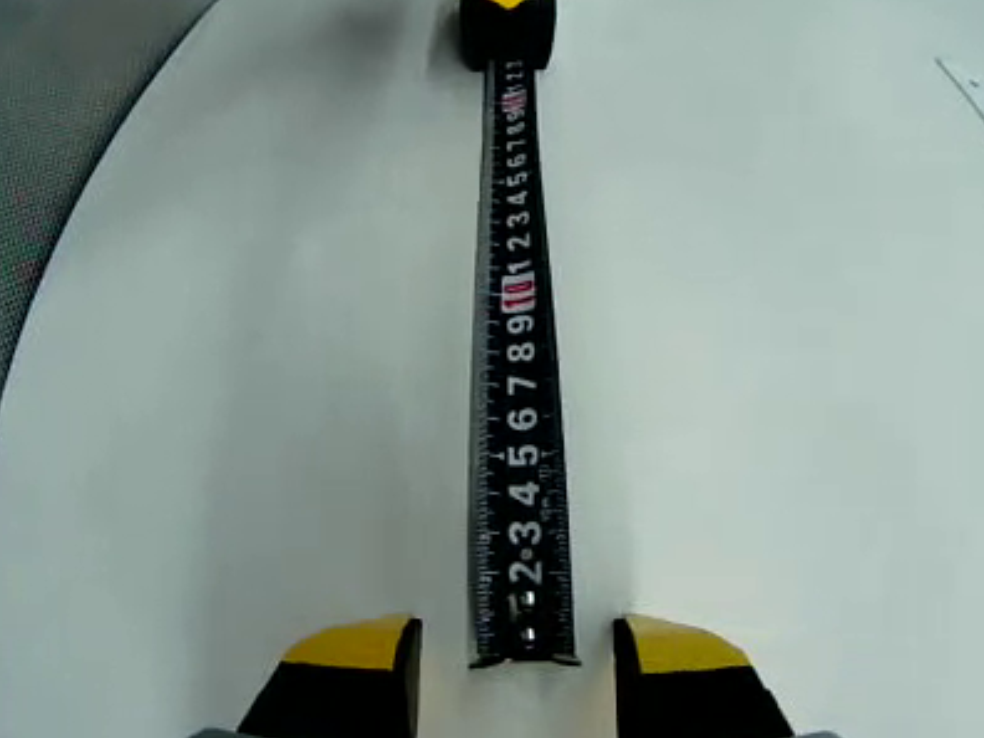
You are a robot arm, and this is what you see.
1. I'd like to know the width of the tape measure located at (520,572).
About 2.3 cm.
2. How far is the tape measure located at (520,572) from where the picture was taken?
About 12.0 cm.
